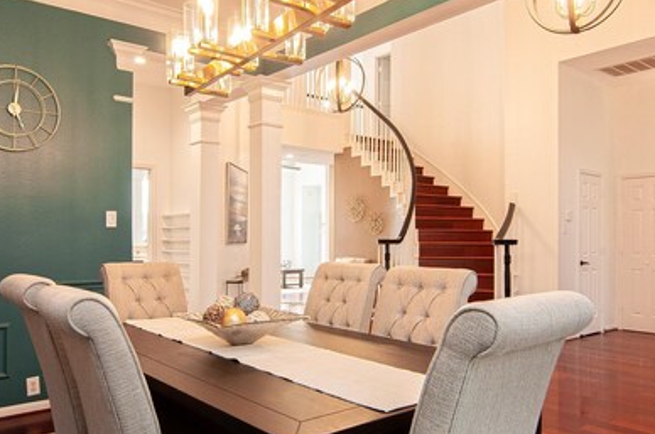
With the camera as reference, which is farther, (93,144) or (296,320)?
(93,144)

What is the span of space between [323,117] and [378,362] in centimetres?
670

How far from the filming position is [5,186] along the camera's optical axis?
3.67 metres

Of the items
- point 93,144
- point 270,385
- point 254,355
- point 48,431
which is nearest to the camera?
point 270,385

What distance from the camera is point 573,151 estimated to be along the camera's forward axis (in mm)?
6424

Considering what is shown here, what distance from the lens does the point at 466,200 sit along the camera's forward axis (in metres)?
7.75

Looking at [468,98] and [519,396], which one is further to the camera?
[468,98]

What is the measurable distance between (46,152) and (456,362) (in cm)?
359

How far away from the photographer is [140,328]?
2.59 meters

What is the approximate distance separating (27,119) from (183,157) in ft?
13.3

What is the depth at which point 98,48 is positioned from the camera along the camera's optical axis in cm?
413

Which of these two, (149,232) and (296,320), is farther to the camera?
(149,232)

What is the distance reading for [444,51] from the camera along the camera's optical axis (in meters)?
8.38

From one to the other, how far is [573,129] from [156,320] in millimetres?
5346

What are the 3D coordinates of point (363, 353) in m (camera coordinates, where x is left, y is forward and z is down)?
(-0.14, 2.07, 0.52)

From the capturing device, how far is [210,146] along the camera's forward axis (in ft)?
17.0

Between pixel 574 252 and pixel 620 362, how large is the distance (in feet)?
5.36

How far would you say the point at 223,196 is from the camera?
7.13 m

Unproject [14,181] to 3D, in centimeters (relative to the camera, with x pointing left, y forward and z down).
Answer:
(207, 371, -23)

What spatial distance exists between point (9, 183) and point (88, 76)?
37.4 inches

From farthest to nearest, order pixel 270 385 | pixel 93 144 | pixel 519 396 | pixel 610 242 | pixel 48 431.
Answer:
pixel 610 242 → pixel 93 144 → pixel 48 431 → pixel 270 385 → pixel 519 396

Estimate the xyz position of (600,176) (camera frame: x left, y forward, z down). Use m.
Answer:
(-3.33, 6.83, -0.49)

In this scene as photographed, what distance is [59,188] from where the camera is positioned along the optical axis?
3.89 m
